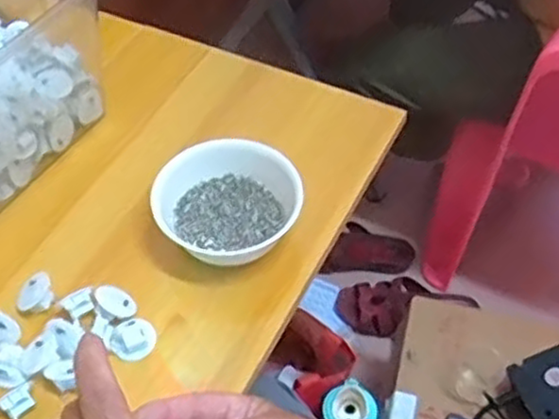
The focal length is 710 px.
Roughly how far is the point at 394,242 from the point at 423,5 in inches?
14.82

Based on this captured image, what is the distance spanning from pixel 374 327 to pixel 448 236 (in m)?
0.179

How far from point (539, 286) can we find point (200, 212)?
909 millimetres

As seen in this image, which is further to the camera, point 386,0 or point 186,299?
point 386,0

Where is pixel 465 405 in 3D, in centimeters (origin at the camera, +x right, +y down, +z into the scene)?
(20.6, 21.8, 77.4)

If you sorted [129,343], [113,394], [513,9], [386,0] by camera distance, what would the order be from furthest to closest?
1. [386,0]
2. [513,9]
3. [129,343]
4. [113,394]

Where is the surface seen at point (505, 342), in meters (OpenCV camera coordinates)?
(0.258, 0.152, 0.799)

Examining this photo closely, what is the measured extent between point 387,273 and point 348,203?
54.4 centimetres

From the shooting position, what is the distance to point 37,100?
600 millimetres

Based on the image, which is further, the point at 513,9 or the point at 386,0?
the point at 386,0

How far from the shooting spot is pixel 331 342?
0.824m

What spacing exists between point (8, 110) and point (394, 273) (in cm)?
72.8

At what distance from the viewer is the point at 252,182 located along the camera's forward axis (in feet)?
1.945

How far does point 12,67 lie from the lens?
602 millimetres

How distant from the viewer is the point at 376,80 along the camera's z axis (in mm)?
944

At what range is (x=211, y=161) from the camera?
594 mm

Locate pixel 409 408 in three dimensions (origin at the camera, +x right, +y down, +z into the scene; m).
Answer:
(0.143, 0.219, 0.765)

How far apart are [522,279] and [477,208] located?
37.6 cm

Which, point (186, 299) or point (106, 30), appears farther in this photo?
point (106, 30)

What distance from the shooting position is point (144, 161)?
2.159ft

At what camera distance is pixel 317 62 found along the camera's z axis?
110.0 centimetres

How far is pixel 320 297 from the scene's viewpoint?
1100 mm

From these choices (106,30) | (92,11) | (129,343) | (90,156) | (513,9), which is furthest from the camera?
(513,9)
